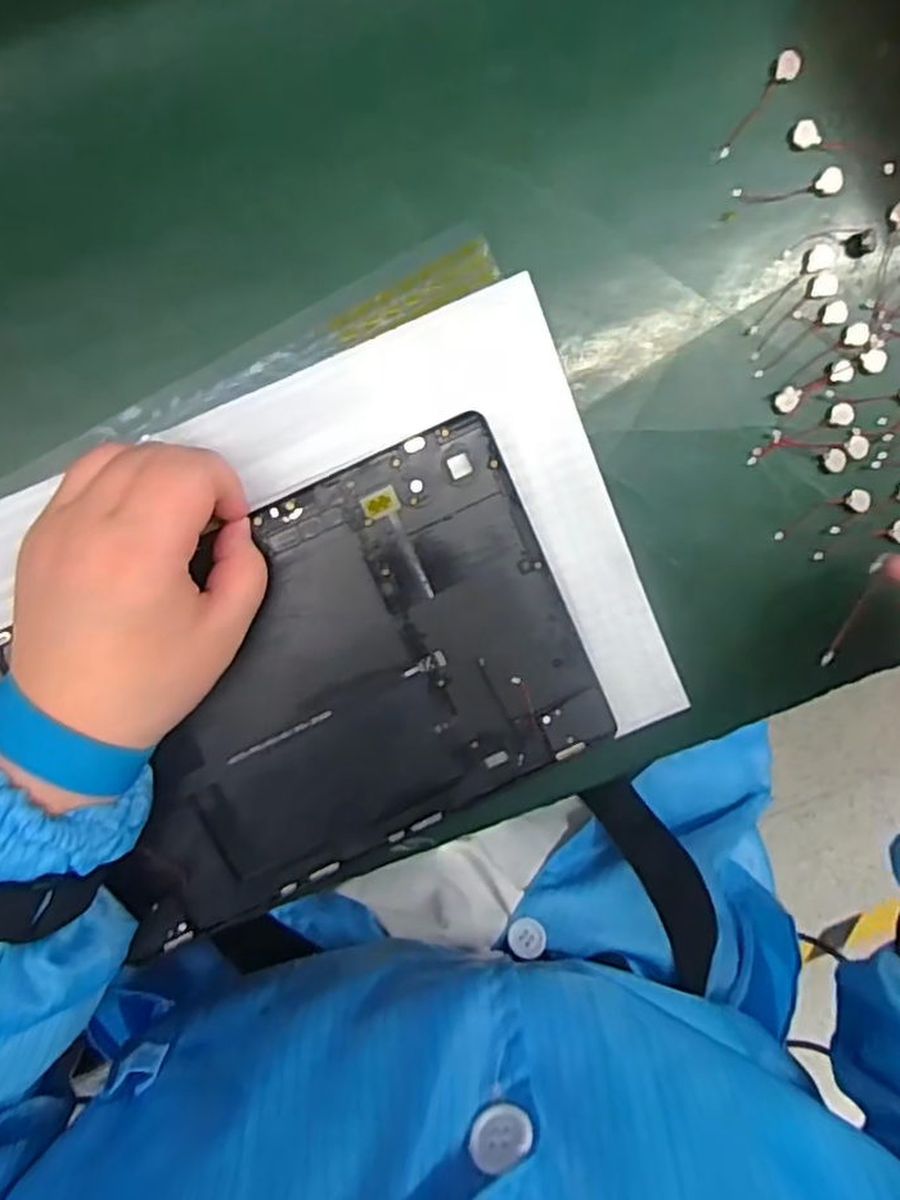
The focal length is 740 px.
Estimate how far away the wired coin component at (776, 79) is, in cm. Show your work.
Opposite edges: (800, 52), (714, 153)
Physical span: about 5.3 cm
Span in pixels = sqrt((800 - 714)^2 + (153 - 52)^2) = 133 px
Depth = focal length * physical span / span in pixels = 740 * 5.3 / 133 = 29.5 cm
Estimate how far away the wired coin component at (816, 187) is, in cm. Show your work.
Opposite edges: (734, 198), (843, 171)
Physical span: about 4.6 cm
Span in pixels = sqrt((843 - 734)^2 + (198 - 171)^2) = 112 px
Depth = focal length * physical span / span in pixels = 740 * 4.6 / 112 = 30.4 cm
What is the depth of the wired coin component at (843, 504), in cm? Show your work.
Opposite edges: (774, 541), (872, 499)
Physical span: about 4.7 cm
Span in pixels = sqrt((872 - 774)^2 + (541 - 499)^2) = 107 px
Depth = focal length * physical span / span in pixels = 740 * 4.7 / 107 = 32.5 cm
